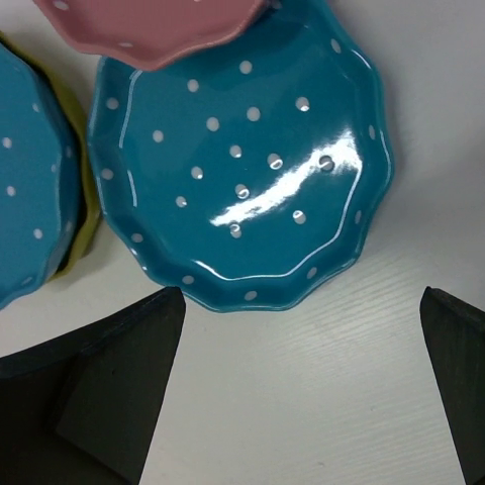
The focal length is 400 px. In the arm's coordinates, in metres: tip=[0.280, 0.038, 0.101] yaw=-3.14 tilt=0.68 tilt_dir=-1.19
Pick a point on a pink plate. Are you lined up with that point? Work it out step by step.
Pink plate: at (153, 24)
Going straight down, the gripper lands at: (344, 245)
Error right in the image ≈ -0.102 m
Error up in the image ≈ 0.120 m
Image right, in the arm's axes = (cos(yaw), sin(yaw)) = (cos(-3.14), sin(-3.14)) = (-1.000, -0.002)
Image up, in the arm's axes = (-sin(yaw), cos(yaw)) = (0.002, -1.000)
Move = error right × image right + error up × image up = -0.102 × (-1.000, -0.002) + 0.120 × (0.002, -1.000) = (0.102, -0.120) m
Goal = tip + move = (0.280, 0.038) + (0.102, -0.120) = (0.382, -0.082) m
Length of the move = √(0.102² + (-0.120)²) = 0.157 m
Lined up (within 0.02 m)? 0.157 ≥ 0.02, so no
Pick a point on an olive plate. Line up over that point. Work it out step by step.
Olive plate: at (76, 232)
Going straight down, the gripper lands at: (344, 245)
Error right in the image ≈ -0.188 m
Error up in the image ≈ -0.001 m
Image right, in the arm's axes = (cos(yaw), sin(yaw)) = (cos(-3.14), sin(-3.14)) = (-1.000, -0.002)
Image up, in the arm's axes = (-sin(yaw), cos(yaw)) = (0.002, -1.000)
Move = error right × image right + error up × image up = -0.188 × (-1.000, -0.002) + (-0.001) × (0.002, -1.000) = (0.188, 0.001) m
Goal = tip + move = (0.280, 0.038) + (0.188, 0.001) = (0.468, 0.039) m
Length of the move = √(0.188² + 0.001²) = 0.188 m
Lined up to begin with (within 0.02 m)? 0.188 ≥ 0.02, so no
